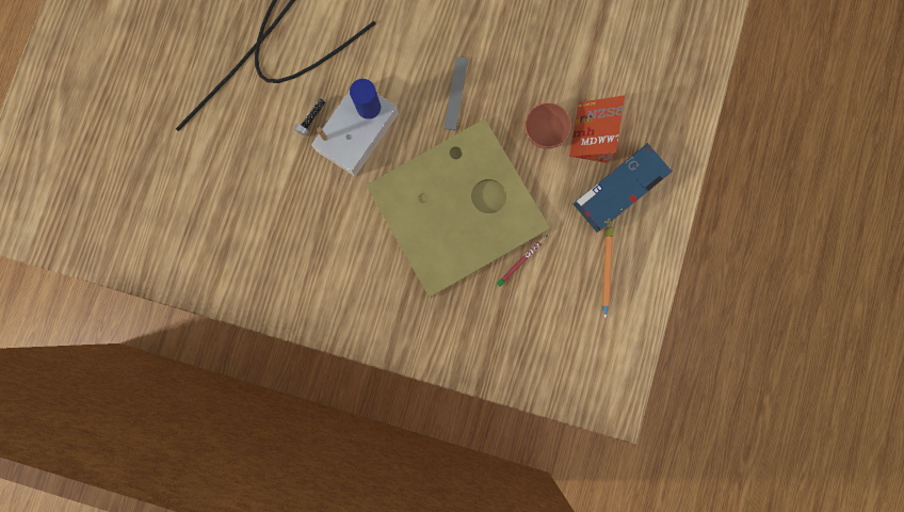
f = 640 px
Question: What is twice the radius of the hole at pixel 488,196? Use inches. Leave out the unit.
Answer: 2.1

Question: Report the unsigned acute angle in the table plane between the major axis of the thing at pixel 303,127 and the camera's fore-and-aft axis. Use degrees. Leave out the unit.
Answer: 36

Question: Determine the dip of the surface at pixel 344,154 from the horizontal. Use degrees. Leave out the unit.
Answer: 0

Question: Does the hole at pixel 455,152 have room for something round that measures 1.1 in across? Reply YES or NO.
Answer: NO

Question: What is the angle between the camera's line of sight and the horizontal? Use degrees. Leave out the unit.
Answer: 83

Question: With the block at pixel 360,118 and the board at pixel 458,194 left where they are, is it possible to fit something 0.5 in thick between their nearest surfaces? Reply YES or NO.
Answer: YES

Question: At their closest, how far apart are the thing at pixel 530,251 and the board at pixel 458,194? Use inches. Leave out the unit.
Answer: 0.2

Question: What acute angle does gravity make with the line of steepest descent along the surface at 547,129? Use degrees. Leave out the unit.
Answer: 90

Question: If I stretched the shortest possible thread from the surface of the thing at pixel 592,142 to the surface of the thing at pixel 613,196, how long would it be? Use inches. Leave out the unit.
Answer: 0.7

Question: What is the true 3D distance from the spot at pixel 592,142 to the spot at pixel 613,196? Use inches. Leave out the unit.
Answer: 3.5

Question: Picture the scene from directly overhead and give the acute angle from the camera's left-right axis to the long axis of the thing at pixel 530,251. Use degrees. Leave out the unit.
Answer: 45

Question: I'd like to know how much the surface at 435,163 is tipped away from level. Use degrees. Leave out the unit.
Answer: 0

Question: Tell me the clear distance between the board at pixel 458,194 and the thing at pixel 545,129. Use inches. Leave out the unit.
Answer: 1.6

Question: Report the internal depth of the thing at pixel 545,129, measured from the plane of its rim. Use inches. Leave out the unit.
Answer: 0.9

